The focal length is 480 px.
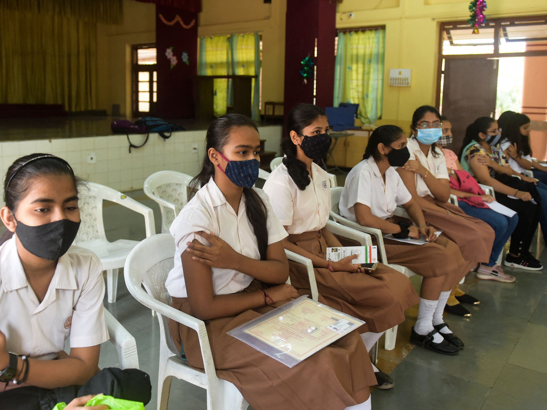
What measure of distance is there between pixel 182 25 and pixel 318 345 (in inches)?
387

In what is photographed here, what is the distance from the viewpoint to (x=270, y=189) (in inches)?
84.0

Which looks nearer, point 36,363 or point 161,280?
point 36,363

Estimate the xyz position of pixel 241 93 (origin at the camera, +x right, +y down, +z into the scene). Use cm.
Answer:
(-62, -214, 916)

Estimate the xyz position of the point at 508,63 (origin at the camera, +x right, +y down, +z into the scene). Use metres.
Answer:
(3.60, -2.17, 7.34)

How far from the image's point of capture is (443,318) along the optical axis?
2.82 meters

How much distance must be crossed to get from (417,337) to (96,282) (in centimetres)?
180

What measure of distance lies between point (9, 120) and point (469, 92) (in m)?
9.00

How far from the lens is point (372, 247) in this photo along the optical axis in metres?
2.09

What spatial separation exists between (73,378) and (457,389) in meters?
1.65

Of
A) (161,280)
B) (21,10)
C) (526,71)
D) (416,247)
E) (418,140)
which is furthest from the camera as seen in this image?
(21,10)

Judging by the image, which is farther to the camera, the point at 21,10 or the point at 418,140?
the point at 21,10

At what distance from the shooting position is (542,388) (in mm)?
2139

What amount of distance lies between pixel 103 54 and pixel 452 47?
29.7 feet

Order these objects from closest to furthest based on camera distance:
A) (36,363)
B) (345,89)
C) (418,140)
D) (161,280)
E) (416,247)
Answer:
(36,363), (161,280), (416,247), (418,140), (345,89)

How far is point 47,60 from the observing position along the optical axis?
11.8 metres

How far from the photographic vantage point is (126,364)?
4.31 ft

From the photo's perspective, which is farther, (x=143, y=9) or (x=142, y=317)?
(x=143, y=9)

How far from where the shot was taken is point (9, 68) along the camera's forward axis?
11227 mm

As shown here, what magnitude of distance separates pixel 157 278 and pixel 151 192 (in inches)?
54.8

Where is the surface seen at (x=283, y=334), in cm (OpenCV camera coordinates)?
(3, 38, 142)

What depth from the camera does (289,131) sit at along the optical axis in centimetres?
226

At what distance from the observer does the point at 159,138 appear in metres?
6.16
